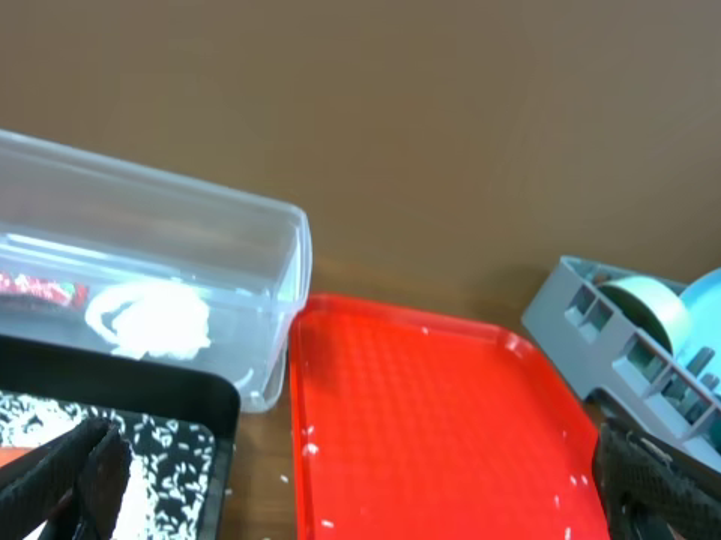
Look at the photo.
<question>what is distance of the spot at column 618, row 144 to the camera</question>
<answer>I'd estimate 24.3 inches.</answer>
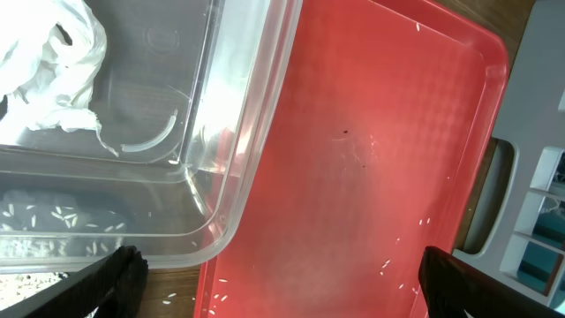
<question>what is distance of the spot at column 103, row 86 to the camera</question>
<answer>I'd estimate 6.7 inches.</answer>
